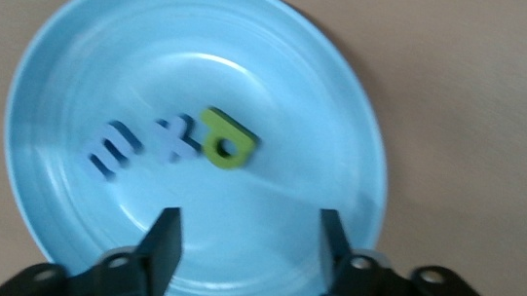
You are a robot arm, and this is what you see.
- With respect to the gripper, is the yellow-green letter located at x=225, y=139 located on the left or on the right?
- Looks like left.
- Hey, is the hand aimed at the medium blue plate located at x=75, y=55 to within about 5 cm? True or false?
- false
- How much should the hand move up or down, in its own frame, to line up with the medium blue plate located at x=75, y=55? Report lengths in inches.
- The gripper should go 3.2 in up.
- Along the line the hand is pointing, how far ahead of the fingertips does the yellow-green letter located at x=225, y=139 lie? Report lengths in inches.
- 1.6 in forward.
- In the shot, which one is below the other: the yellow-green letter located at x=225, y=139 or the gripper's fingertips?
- The gripper's fingertips appear below the yellow-green letter located at x=225, y=139 in the shot.
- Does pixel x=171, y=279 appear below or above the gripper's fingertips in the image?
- Pixel x=171, y=279 appears below the gripper's fingertips in the image.
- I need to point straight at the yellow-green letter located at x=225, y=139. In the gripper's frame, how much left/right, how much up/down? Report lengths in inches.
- You'd move 0.6 in left and 1.4 in up.
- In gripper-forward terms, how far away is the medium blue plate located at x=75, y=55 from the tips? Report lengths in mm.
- Still 40 mm.
